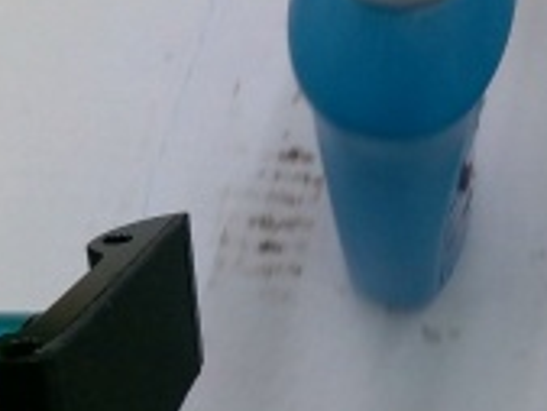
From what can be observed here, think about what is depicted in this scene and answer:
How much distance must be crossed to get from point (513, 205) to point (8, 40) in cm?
26.4

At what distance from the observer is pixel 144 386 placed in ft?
0.296

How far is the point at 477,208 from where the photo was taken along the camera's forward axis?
30.7 cm

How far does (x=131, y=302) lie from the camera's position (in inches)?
3.49

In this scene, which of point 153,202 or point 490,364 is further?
point 153,202

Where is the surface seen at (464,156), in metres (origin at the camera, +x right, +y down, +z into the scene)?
(0.051, -0.013, 0.184)

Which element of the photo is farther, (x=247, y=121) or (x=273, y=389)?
(x=247, y=121)

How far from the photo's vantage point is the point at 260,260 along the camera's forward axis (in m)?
0.316

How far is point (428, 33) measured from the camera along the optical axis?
0.144 metres

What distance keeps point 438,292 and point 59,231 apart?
173 millimetres

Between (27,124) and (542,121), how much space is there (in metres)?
0.245

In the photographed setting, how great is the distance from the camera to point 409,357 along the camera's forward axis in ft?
0.943

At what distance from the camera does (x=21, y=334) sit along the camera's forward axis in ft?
0.259

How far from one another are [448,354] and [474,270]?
39mm

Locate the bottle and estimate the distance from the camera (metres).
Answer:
(402,127), 0.154 metres

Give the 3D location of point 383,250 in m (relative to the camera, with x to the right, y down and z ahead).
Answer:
(0.036, 0.015, 0.227)

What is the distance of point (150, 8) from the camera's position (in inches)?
14.95

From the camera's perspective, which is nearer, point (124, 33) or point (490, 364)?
point (490, 364)
